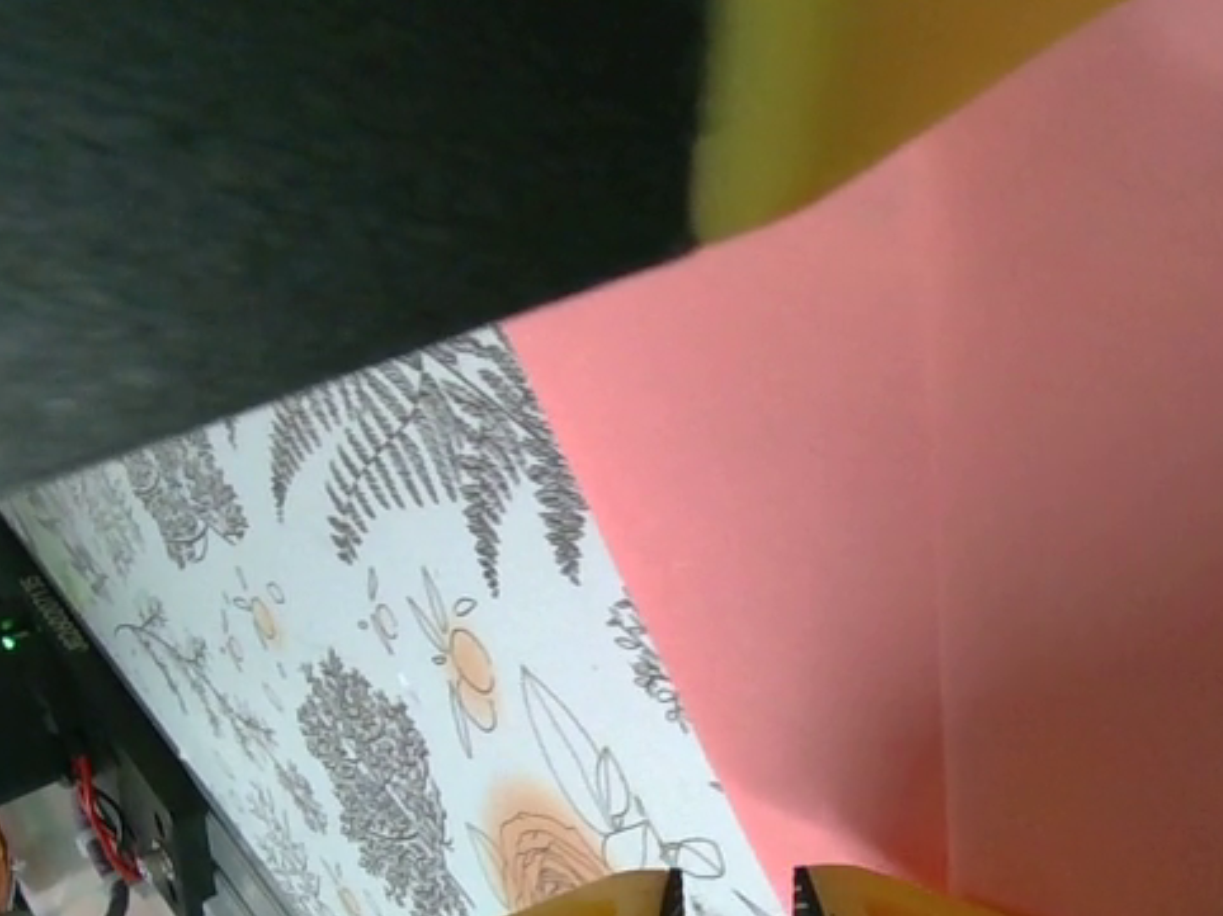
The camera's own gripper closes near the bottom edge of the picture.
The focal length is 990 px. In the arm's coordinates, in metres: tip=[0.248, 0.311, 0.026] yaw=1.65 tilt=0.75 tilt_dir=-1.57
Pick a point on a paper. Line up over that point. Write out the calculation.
Paper: at (1051, 485)
Going straight down, the gripper lands at: (842, 828)
Offset right in the image ≈ 0.019 m
Offset up in the image ≈ 0.043 m
Image right, in the arm's axes = (cos(yaw), sin(yaw)) = (cos(1.65), sin(1.65)) = (-0.079, 0.997)
Image up, in the arm's axes = (-sin(yaw), cos(yaw)) = (-0.997, -0.079)
Move = offset right · image right + offset up · image up = 0.019 · (-0.079, 0.997) + 0.043 · (-0.997, -0.079) = (-0.044, 0.016) m
Target = tip + move = (0.248, 0.311) + (-0.044, 0.016) = (0.204, 0.327) m
Distance to move = √((-0.044)² + 0.016²) = 0.047 m
Lined up already (within 0.02 m)? 0.047 ≥ 0.02, so no
